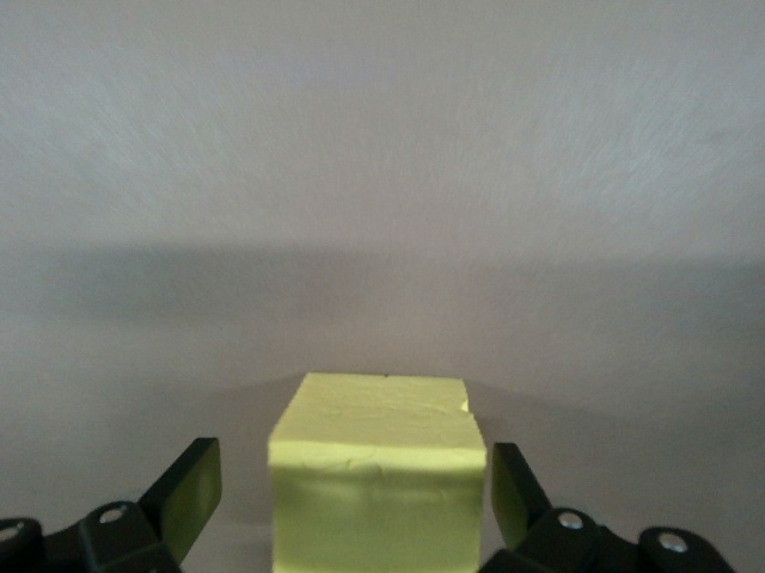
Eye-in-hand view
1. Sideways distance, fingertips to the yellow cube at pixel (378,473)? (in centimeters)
right: 0.8 centimetres
